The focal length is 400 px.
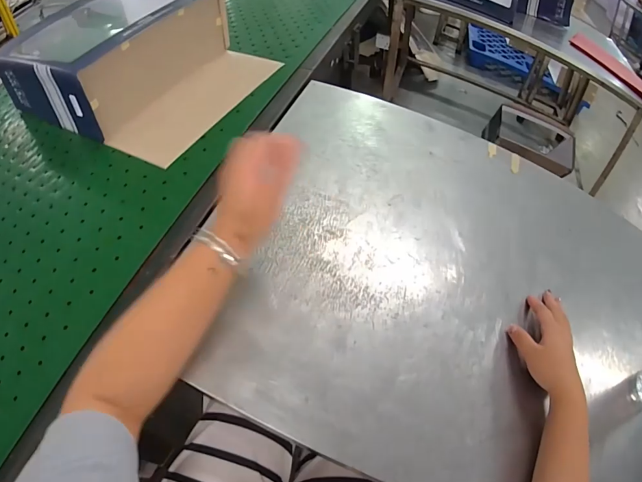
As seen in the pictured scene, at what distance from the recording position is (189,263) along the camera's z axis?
371 mm

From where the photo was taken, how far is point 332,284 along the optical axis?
514 millimetres

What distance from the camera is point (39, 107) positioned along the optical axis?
644 mm

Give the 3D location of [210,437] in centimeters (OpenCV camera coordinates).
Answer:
(-13.5, 26.3, 46.9)

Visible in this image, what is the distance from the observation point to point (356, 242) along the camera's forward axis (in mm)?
556

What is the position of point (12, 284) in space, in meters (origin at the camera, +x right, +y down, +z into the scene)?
(-0.443, 0.059, 0.448)

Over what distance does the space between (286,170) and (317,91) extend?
0.43 meters

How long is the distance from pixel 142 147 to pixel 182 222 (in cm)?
19.3

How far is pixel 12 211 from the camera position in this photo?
1.723ft

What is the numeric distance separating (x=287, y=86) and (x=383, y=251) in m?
0.41

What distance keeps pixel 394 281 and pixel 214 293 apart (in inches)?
9.94

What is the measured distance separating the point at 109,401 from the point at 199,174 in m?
0.38

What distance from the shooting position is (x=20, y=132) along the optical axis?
2.159 feet

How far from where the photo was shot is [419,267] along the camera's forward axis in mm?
545

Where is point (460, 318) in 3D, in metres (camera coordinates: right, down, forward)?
(0.193, 0.097, 0.507)

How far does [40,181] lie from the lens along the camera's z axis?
570 mm

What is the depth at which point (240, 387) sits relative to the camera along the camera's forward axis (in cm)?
42.5
